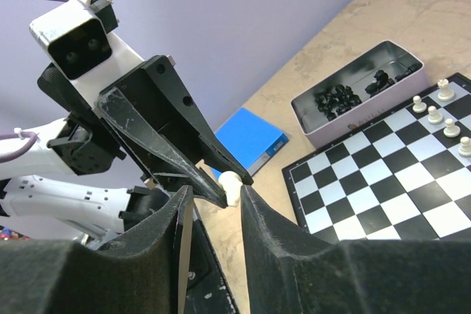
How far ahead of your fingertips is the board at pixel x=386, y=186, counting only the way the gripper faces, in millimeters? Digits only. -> 118
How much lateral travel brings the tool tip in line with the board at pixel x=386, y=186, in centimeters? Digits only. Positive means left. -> -21.4
